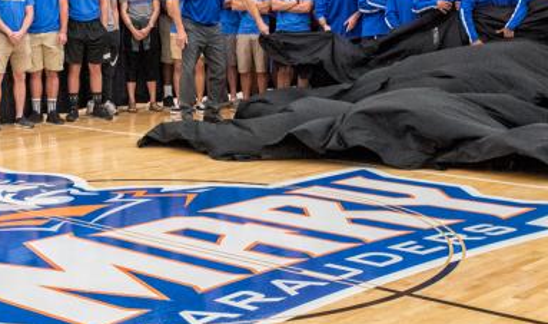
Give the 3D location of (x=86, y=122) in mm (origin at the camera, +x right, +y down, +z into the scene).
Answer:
(-1926, -404, 11167)

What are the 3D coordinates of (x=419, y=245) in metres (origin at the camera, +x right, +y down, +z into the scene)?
(0.80, 0.46, 5.95)

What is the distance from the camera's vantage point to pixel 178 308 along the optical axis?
480 cm

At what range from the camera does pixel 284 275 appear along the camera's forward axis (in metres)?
5.35

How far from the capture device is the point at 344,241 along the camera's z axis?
6.04m

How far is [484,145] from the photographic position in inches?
318

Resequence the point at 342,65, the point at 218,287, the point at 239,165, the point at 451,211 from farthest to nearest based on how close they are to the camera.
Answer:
the point at 342,65, the point at 239,165, the point at 451,211, the point at 218,287

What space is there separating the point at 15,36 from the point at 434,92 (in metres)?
4.21

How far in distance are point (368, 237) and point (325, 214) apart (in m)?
0.62

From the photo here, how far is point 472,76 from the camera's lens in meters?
9.26

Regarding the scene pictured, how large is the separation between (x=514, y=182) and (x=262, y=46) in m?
4.19

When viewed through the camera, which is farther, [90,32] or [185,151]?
[90,32]

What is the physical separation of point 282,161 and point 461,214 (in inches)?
89.4

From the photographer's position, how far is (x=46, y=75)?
11312 mm

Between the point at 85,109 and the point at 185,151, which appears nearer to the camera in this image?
the point at 185,151

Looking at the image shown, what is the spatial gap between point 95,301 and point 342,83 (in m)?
6.21

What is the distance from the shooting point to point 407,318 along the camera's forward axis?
4.70 meters

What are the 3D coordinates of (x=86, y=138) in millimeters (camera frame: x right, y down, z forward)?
(-1725, -217, 10005)

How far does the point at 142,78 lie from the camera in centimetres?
1264

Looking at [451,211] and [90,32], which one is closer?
[451,211]

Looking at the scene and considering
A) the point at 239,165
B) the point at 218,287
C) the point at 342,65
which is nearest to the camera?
the point at 218,287

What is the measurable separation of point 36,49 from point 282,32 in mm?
2508

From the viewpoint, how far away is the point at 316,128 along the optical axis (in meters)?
8.64
